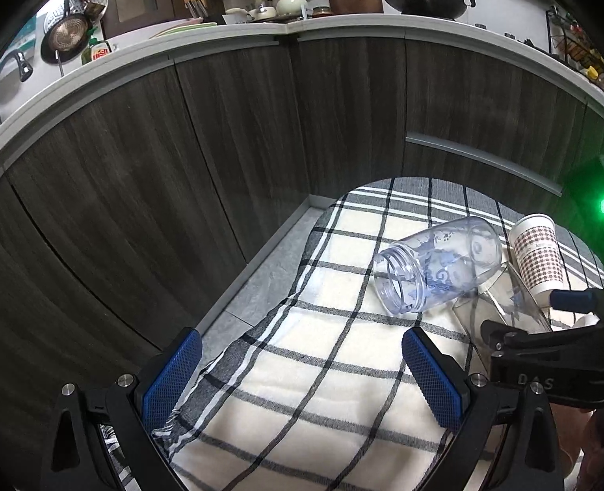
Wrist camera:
The nearer to the camera, of the surface at <192, 306> and the surface at <386, 277>, is the surface at <386, 277>.
In camera coordinates, the surface at <224, 85> has a depth of 49.9cm.
In this photo, of the surface at <322, 387> and the surface at <160, 289>, the more distant one is the surface at <160, 289>.
The camera is separated from the surface at <400, 307> by 18.5cm.
The distance between the lens and the surface at <351, 382> is 16.9cm.
The Euclidean distance from the surface at <386, 277> to the surface at <322, 387> measures 10.7cm.
